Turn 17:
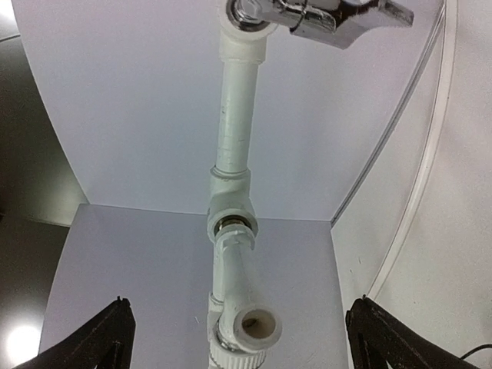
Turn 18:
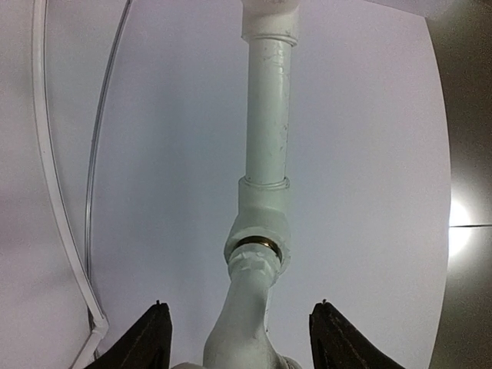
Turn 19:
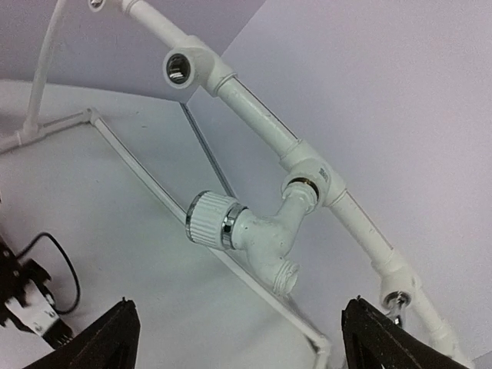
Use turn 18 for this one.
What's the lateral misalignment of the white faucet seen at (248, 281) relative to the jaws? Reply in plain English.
Taken left-right from the claw, the white faucet seen at (248, 281) is located 1 mm right.
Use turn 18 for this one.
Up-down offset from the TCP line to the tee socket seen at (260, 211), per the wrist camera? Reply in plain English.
The gripper's vertical error to the tee socket seen at (260, 211), expressed in its own frame, is 4 mm up.
